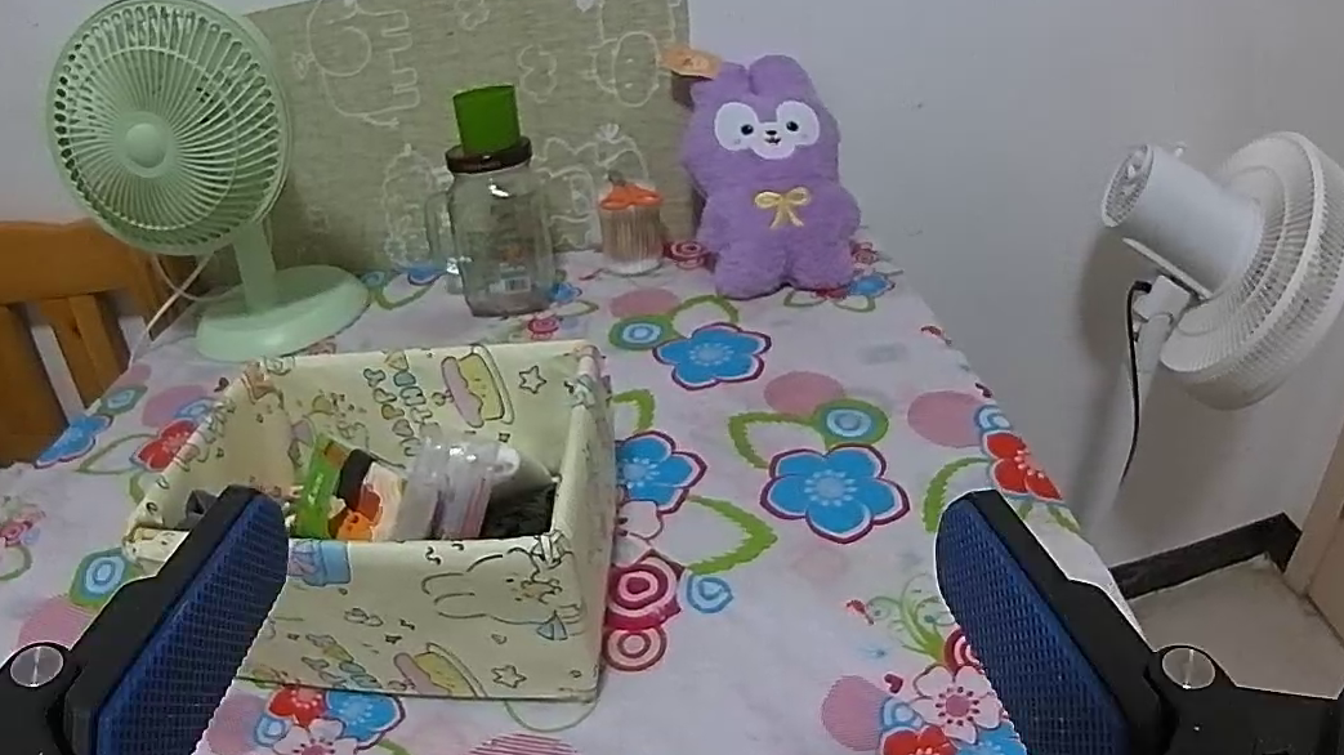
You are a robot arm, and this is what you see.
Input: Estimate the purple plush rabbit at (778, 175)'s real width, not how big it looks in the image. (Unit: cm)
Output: about 13.2 cm
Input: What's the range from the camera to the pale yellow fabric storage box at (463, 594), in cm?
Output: about 27.3 cm
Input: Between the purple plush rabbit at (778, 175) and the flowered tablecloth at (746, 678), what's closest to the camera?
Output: the flowered tablecloth
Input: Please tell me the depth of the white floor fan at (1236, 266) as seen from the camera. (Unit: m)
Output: about 0.586 m
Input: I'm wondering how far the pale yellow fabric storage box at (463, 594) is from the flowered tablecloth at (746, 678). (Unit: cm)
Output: about 13.0 cm
